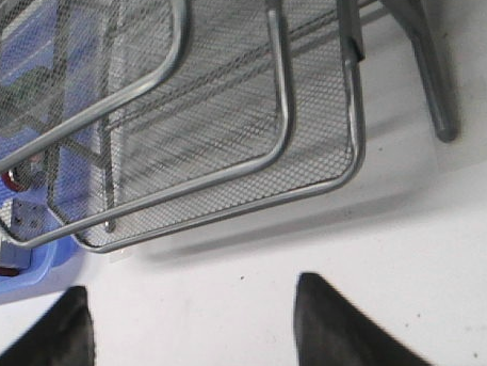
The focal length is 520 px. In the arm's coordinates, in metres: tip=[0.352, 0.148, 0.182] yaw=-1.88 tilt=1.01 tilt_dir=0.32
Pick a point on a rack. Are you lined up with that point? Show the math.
Rack: pixel (141, 86)
Spot straight below the gripper: (475, 356)
Gap right in the image ~ -0.047 m
Gap up in the image ~ 0.091 m
Image right, in the arm's axes = (cos(yaw), sin(yaw)) = (cos(-1.88), sin(-1.88)) = (-0.304, -0.953)
Image up, in the arm's axes = (-sin(yaw), cos(yaw)) = (0.953, -0.304)
Move = gap right * image right + gap up * image up = -0.047 * (-0.304, -0.953) + 0.091 * (0.953, -0.304) = (0.101, 0.017) m
Target = tip + move = (0.352, 0.148) + (0.101, 0.017) = (0.453, 0.165) m
Length of the move = sqrt(0.101**2 + 0.017**2) = 0.102 m
Lined up (within 0.02 m)? 0.102 >= 0.02, so no
